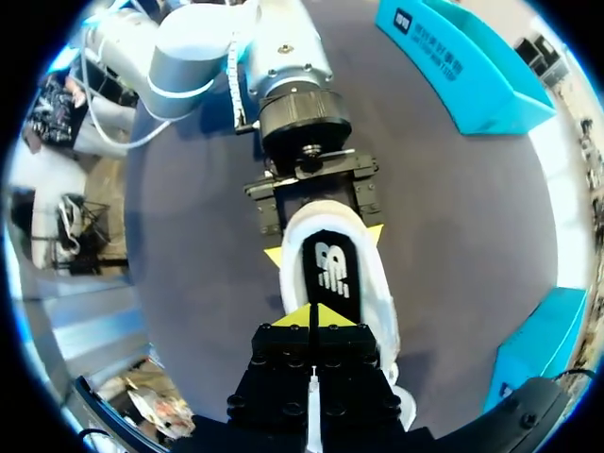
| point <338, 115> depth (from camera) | 113 mm |
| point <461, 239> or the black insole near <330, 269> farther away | Point <461, 239> |
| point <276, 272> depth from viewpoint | 240 mm |
